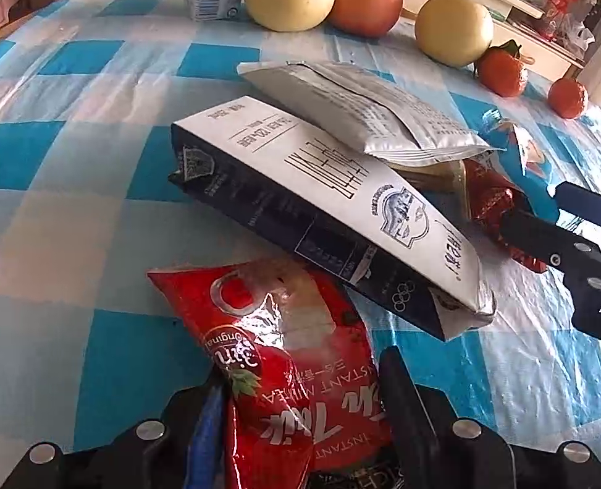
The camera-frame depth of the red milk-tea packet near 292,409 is 4 inches.
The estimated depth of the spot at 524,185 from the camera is 8 inches.
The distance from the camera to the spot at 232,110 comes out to 6 inches.
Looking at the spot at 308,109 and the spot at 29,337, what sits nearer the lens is the spot at 29,337.
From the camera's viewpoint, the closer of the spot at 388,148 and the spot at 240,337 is the spot at 240,337.
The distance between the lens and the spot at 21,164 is 6 inches.
